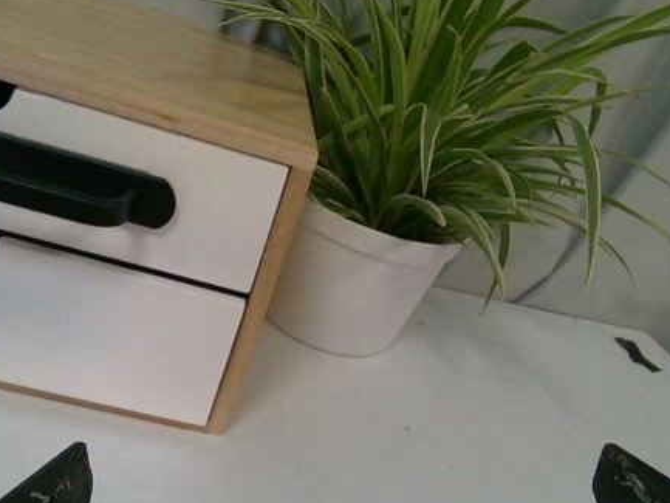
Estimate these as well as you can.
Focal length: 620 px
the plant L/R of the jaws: Right
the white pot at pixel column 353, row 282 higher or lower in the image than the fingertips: Higher
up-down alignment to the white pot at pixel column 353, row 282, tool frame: Down: 6.0in
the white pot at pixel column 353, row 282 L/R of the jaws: Right
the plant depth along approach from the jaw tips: 13.9in
